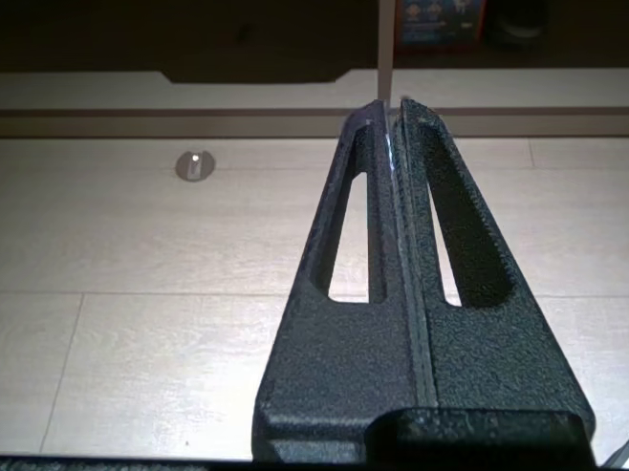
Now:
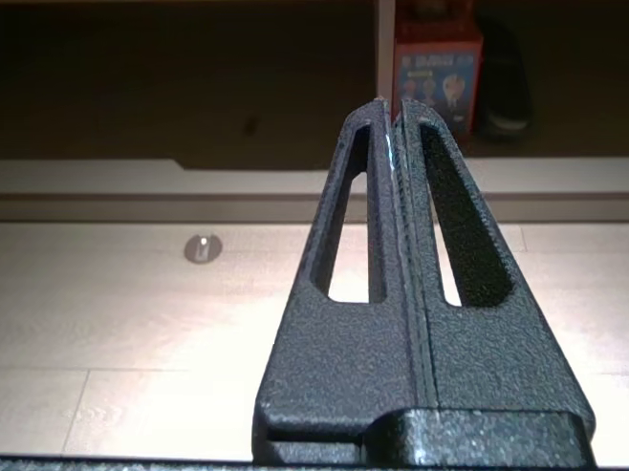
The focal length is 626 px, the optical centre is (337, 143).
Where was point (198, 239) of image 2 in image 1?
[189, 156]
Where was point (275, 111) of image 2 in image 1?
[268, 16]
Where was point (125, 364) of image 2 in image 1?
[120, 288]
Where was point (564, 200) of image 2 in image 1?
[577, 115]
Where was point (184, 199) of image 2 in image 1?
[172, 115]
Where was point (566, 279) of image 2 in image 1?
[574, 197]
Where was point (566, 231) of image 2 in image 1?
[576, 146]
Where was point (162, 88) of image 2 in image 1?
out of view
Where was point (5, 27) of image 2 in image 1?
out of view
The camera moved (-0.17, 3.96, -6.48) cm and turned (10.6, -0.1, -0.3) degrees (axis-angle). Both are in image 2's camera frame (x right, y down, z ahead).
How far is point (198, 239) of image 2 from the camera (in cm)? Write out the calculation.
In image 1: (189, 156)
Lens distortion: small
Without the rotation = (189, 156) rotated by (-10.6, 0.1, 0.3) degrees = (187, 273)
Disparity in y = 273 - 239 = 34 px
Pixels from centre = 273 - 143 = 130 px
Depth = (focal length * move down - pixels from centre * move ahead) / disparity = (626 * 3.96 - 130 * (-6.48)) / 34 = (2478.96 - (-842.4)) / 34 = 3321.36 / 34 = 97.7 cm
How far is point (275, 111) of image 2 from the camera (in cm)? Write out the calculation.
In image 1: (268, 16)
Lens distortion: small
Without the rotation = (268, 16) rotated by (-10.6, 0.1, 0.3) degrees = (271, 133)
Disparity in y = 133 - 111 = 22 px
Pixels from centre = 133 - 143 = -10 px
Depth = (focal length * move down - pixels from centre * move ahead) / disparity = (626 * 3.96 - (-10) * (-6.48)) / 22 = (2478.96 - 64.8) / 22 = 2414.16 / 22 = 109.7 cm
